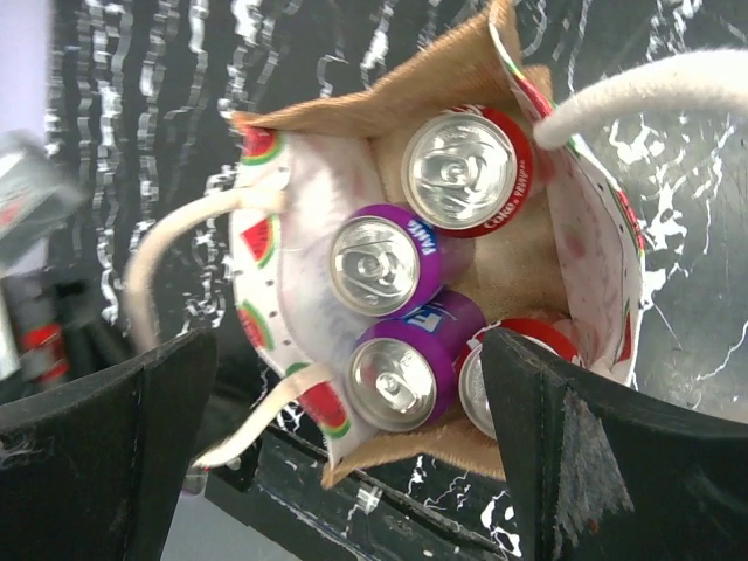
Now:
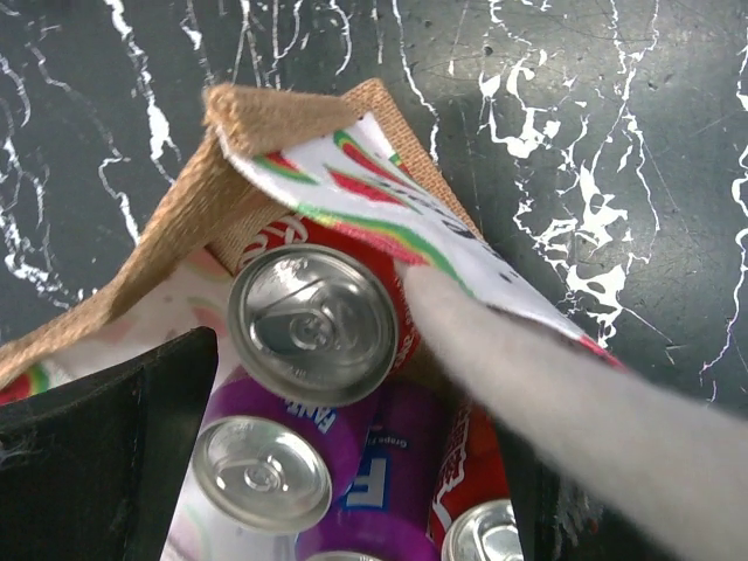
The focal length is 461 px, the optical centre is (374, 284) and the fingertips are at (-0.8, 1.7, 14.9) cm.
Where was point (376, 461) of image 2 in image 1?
[434, 315]
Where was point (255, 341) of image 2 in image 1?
[416, 172]
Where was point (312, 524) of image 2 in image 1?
[386, 313]
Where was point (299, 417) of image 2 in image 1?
[414, 237]
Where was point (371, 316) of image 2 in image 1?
[499, 177]
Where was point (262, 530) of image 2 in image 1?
[350, 306]
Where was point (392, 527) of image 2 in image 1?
[433, 346]
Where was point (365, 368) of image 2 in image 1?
[478, 211]
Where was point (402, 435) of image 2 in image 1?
[454, 315]
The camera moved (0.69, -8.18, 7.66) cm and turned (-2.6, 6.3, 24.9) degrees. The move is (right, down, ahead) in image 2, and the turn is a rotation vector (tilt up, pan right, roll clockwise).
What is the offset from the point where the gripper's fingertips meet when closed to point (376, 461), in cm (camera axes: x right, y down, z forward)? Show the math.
In image 1: (434, 315)
Lens distortion: small
Without the rotation = (434, 315) rotated by (2.6, -6.3, -24.9) degrees = (387, 277)
Shift in y = 277 - 461 = -184 px
Pixels from centre = 277 - 284 = -7 px
Depth = (focal length × move down - pixels from centre × move ahead) / shift = (461 × (-8.18) - (-7) × 7.66) / (-184) = (-3770.98 - (-53.62)) / (-184) = -3717.36 / (-184) = 20.2 cm
Right of the camera = (x - centre x) × depth / focal length = (376 - 374) × 20.2 / 461 = 0.1 cm
Down from the camera = (y - centre y) × depth / focal length = (461 - 284) × 20.2 / 461 = 7.8 cm
Offset = (right, down, depth) - fingertips = (0.1, 7.8, 20.2) - (-0.8, 1.7, 14.9) = (0.9, 6.1, 5.3) cm
Between the fingers? no
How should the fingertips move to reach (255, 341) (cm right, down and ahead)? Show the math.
In image 1: (416, 172)
Lens distortion: small
Without the rotation = (416, 172) rotated by (2.6, -6.3, -24.9) degrees = (311, 153)
Shift in y = 153 - 341 = -188 px
Pixels from centre = 153 - 284 = -131 px
Depth = (focal length × move down - pixels from centre × move ahead) / shift = (461 × (-8.18) - (-131) × 7.66) / (-188) = (-3770.98 - (-1003.46)) / (-188) = -2767.52 / (-188) = 14.7 cm
Right of the camera = (x - centre x) × depth / focal length = (255 - 374) × 14.7 / 461 = -3.8 cm
Down from the camera = (y - centre y) × depth / focal length = (341 - 284) × 14.7 / 461 = 1.8 cm
Offset = (right, down, depth) - fingertips = (-3.8, 1.8, 14.7) - (-0.8, 1.7, 14.9) = (-3.0, 0.1, -0.2) cm
Between the fingers? maybe
